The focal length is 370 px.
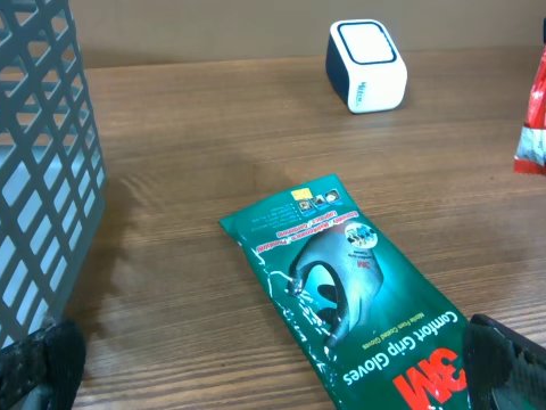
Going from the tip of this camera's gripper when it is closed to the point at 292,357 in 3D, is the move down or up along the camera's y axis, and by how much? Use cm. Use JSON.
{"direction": "down", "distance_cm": 8.4}

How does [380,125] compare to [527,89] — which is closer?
[380,125]

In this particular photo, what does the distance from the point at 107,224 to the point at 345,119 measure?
1.101ft

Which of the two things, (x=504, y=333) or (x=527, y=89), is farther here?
(x=527, y=89)

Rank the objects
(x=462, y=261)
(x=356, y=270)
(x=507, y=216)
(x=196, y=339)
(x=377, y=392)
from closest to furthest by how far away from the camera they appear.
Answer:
(x=377, y=392)
(x=196, y=339)
(x=356, y=270)
(x=462, y=261)
(x=507, y=216)

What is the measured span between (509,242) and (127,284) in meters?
0.37

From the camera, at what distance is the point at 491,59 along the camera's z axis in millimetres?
675

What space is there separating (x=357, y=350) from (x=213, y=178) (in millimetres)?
242

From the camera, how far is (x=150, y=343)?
0.29 metres

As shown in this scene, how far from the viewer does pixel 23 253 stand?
21.3 cm

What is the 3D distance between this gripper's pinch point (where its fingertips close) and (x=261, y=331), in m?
0.21

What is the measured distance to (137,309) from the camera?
30.7cm

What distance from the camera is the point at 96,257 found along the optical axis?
0.34 meters

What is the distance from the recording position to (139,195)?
0.40m

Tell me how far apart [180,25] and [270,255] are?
0.44 m

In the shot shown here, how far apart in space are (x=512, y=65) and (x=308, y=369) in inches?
26.67

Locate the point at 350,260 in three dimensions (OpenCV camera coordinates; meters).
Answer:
(0.069, 0.049, 0.329)

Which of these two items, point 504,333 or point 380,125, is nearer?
point 504,333

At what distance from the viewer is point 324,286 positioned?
30.6 centimetres

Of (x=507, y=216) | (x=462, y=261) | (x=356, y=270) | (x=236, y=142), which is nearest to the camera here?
(x=356, y=270)

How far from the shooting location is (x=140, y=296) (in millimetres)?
315

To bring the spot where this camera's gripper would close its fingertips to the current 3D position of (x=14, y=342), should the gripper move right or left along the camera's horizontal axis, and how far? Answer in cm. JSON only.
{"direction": "left", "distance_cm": 14.8}

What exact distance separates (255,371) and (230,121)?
33.3 cm

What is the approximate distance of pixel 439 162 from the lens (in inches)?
18.13

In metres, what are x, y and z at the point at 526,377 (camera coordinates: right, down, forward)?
(0.049, 0.033, 0.070)

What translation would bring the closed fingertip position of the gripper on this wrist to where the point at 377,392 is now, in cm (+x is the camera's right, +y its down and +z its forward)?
(7.2, 9.5, 15.7)

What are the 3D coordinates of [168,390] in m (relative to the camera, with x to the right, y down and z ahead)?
(-0.075, 0.133, 0.264)
